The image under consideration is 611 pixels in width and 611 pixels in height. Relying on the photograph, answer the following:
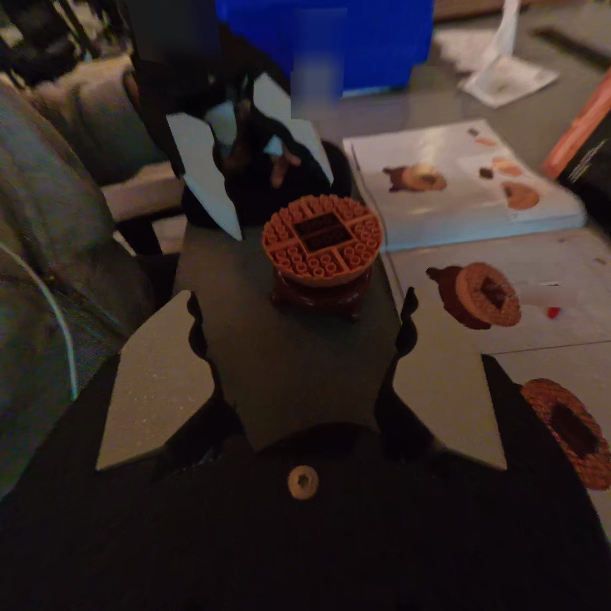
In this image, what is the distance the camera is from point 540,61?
15.43 inches

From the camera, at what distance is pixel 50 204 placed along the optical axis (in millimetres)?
184

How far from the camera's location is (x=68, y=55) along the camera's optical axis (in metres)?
1.80

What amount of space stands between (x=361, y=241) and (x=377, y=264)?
0.06 m

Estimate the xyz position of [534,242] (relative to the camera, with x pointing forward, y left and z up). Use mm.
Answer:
(218, -195, 54)

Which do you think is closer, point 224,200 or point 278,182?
point 224,200

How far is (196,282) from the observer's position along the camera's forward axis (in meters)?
0.23

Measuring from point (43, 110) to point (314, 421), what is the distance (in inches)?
15.22

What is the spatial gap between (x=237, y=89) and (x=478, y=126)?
297 mm

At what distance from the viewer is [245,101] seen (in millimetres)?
213

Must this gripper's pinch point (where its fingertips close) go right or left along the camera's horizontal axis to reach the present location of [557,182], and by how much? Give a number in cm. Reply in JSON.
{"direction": "right", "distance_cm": 25.0}

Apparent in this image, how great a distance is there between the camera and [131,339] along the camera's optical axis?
89 mm

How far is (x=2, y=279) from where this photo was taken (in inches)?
5.74

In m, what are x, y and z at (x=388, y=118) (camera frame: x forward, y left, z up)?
(0.349, -0.113, 0.254)

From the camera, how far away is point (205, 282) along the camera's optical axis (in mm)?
233

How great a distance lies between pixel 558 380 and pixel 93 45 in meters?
4.46

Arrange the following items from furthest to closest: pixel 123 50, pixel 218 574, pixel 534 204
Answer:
pixel 123 50
pixel 534 204
pixel 218 574

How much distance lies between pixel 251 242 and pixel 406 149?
22.3cm

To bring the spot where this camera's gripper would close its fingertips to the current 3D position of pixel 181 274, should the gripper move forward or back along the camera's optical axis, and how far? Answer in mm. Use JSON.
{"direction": "forward", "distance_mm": 96}

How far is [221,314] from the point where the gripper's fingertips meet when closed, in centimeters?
9.9

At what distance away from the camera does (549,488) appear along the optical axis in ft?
0.17

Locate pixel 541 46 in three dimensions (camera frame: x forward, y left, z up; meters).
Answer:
(0.419, -0.386, 0.424)

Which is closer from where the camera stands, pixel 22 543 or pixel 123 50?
pixel 22 543

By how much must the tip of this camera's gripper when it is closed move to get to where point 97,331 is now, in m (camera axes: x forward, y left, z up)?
(0.052, 0.157, -0.030)

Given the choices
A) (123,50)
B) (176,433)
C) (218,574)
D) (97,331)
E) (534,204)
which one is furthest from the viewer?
(123,50)

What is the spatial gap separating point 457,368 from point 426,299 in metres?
0.04

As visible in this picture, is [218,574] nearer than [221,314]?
Yes
